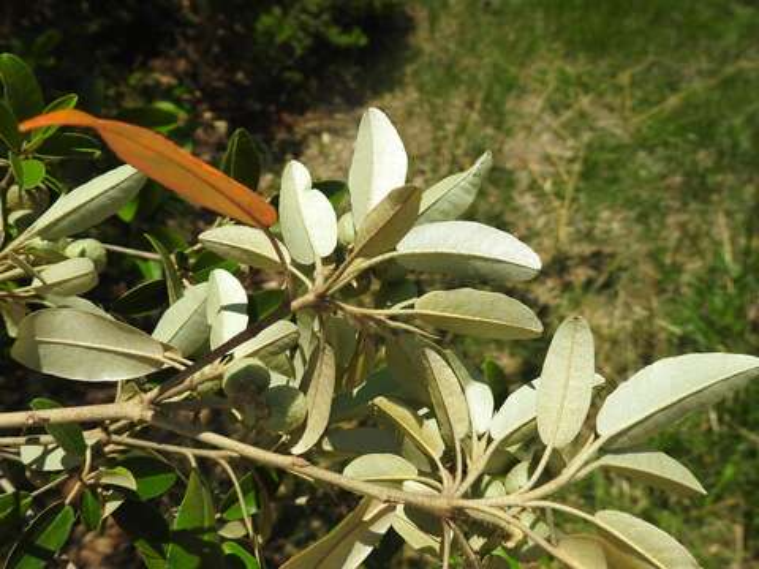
I'd like to know the distance between the orange leaf at x=168, y=166 and the green fruit capsule at x=285, y=408. Measure in centimeters. Number only. Answer: 6.2
The orange leaf at x=168, y=166 vs the green leaf at x=84, y=346: is the first one nearer the camera? (yes/no) Answer: Yes.
depth of the green fruit capsule at x=285, y=408
Measure in centimeters. Number only. Answer: 24.1
